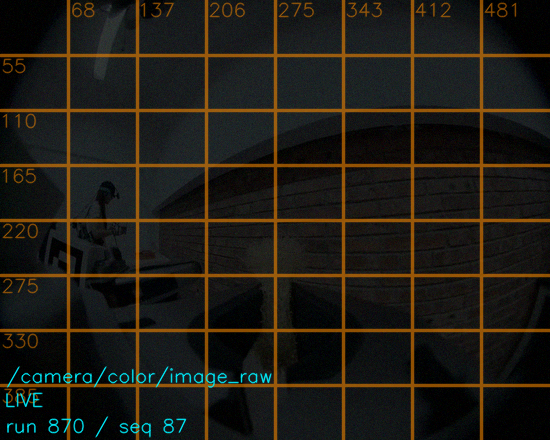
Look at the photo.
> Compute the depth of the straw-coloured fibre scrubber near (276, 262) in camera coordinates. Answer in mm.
98 mm
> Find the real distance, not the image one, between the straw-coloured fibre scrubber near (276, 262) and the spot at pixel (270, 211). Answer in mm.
504 mm
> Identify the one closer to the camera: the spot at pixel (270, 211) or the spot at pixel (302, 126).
the spot at pixel (302, 126)
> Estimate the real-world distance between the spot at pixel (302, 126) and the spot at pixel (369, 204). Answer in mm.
358 mm
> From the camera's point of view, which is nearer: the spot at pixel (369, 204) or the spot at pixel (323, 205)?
the spot at pixel (369, 204)
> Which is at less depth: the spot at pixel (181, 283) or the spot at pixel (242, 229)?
the spot at pixel (181, 283)
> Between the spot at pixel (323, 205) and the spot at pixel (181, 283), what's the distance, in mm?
474 mm
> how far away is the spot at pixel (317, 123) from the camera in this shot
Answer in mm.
373 mm
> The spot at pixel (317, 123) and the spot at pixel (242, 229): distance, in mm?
584 mm
